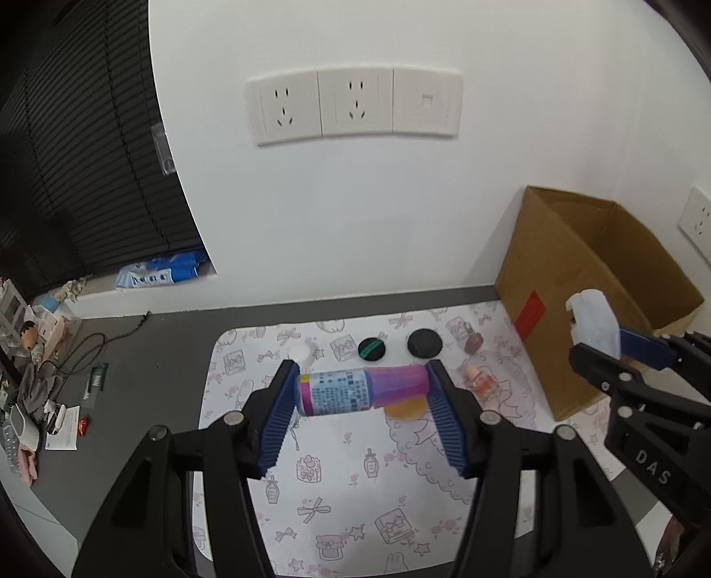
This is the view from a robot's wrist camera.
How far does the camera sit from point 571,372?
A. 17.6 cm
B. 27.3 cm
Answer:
B. 27.3 cm
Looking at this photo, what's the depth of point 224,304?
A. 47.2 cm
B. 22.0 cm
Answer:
A. 47.2 cm
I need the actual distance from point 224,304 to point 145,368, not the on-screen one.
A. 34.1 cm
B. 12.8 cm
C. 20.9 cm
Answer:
C. 20.9 cm
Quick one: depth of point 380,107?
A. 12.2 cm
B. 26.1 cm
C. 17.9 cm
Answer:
B. 26.1 cm
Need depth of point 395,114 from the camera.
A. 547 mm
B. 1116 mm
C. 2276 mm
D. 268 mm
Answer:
D. 268 mm
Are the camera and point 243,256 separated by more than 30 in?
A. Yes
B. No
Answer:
B. No
